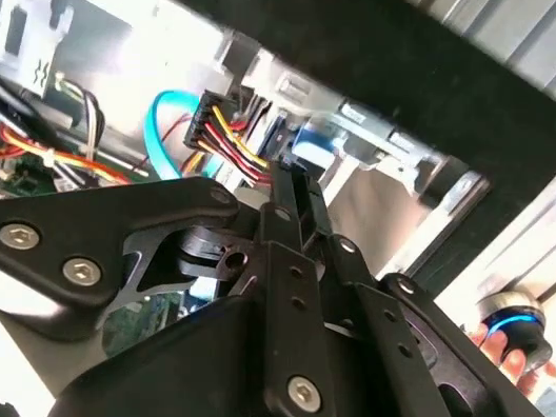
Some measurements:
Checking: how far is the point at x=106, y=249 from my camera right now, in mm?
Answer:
79 mm
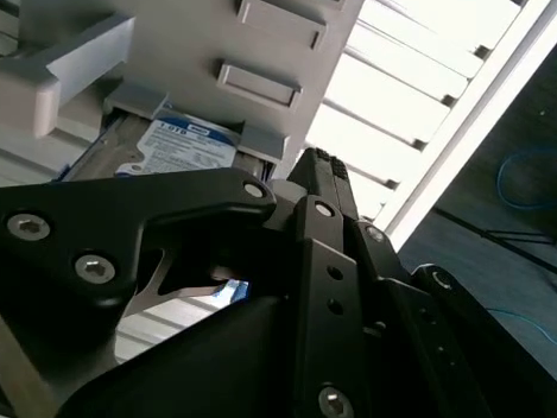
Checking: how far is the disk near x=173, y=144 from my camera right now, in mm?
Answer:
305 mm
